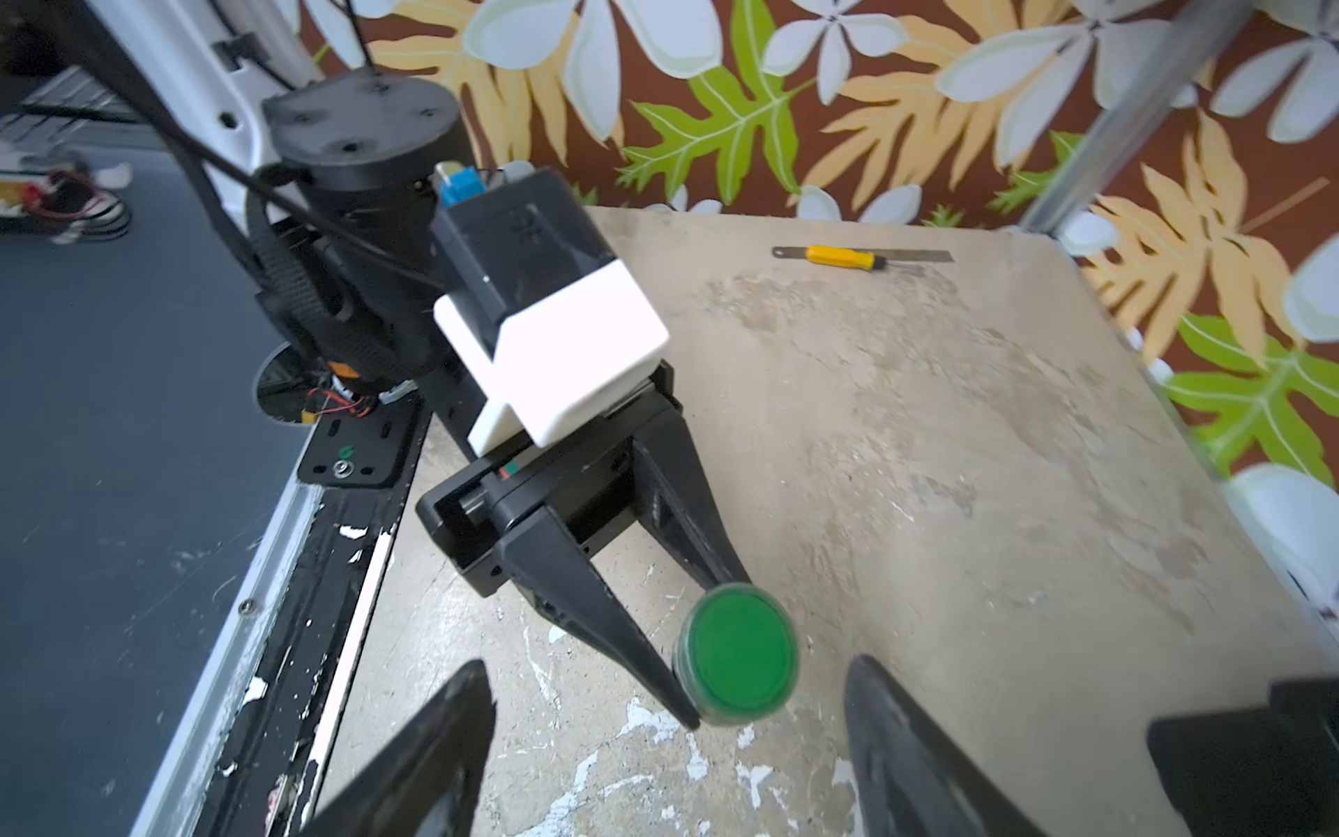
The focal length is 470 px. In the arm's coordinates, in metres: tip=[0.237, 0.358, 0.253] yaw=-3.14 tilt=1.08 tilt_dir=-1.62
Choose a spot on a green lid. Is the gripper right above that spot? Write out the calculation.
Green lid: pixel (741, 637)
Spot straight below the gripper: (629, 745)
Gap right in the picture: about 0.023 m
Gap up in the picture: about 0.016 m
Picture right, in the arm's axes = (cos(yaw), sin(yaw)) = (cos(-3.14), sin(-3.14)) = (-1.000, -0.002)
Picture up, in the arm's axes = (-sin(yaw), cos(yaw)) = (0.002, -1.000)
Move = gap right * picture right + gap up * picture up = 0.023 * (-1.000, -0.002) + 0.016 * (0.002, -1.000) = (-0.023, -0.016) m
Target = tip + move = (0.237, 0.358) + (-0.023, -0.016) = (0.214, 0.342) m
Length of the move = sqrt((-0.023)^2 + (-0.016)^2) = 0.028 m
Lined up (within 0.02 m)? 0.028 >= 0.02, so no
